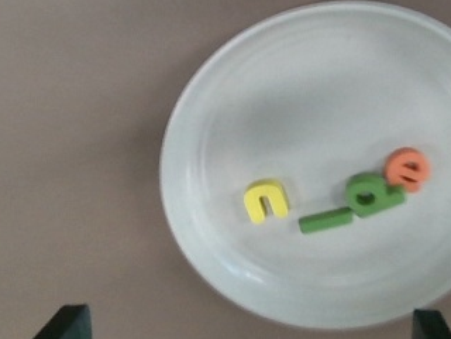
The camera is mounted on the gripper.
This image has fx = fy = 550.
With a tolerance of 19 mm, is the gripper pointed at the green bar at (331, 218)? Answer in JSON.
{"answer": false}
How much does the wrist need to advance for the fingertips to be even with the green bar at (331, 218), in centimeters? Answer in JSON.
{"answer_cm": 16.0}
